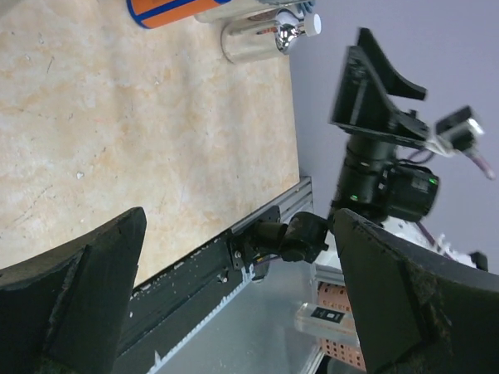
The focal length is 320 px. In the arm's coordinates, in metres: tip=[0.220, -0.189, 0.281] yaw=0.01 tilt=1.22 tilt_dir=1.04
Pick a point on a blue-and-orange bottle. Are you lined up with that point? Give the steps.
Blue-and-orange bottle: pixel (164, 0)
Where the gripper would land, going straight down: (14, 206)
Error right in the image ≈ 0.118 m
Error up in the image ≈ 0.239 m
Image right, in the arm's axes = (cos(yaw), sin(yaw)) = (cos(0.01), sin(0.01)) = (1.000, 0.010)
Image up, in the arm's axes = (-sin(yaw), cos(yaw)) = (-0.010, 1.000)
Move = error right · image right + error up · image up = 0.118 · (1.000, 0.010) + 0.239 · (-0.010, 1.000) = (0.116, 0.240) m
Target = tip + move = (0.220, -0.189) + (0.116, 0.240) = (0.336, 0.051) m
Distance to move = √(0.116² + 0.240²) = 0.267 m
Lined up (within 0.02 m)? 0.267 ≥ 0.02, so no
